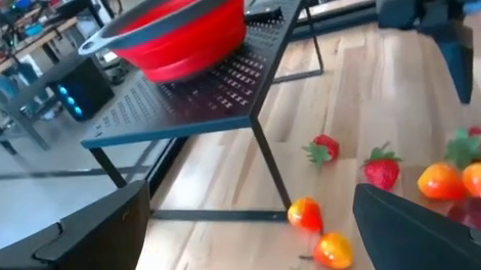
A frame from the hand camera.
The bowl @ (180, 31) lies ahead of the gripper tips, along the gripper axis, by 9.9 inches.
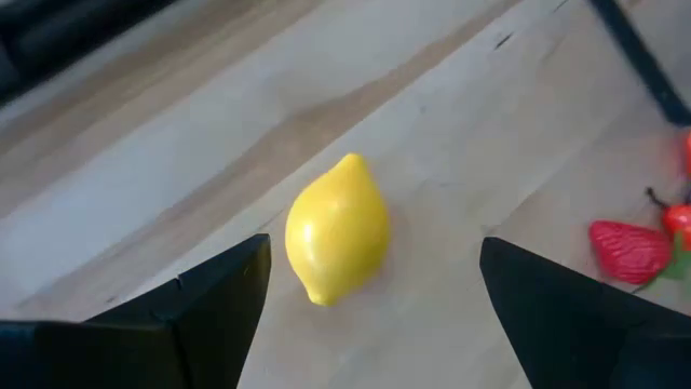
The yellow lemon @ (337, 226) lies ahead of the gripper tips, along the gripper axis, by 1.1 inches.
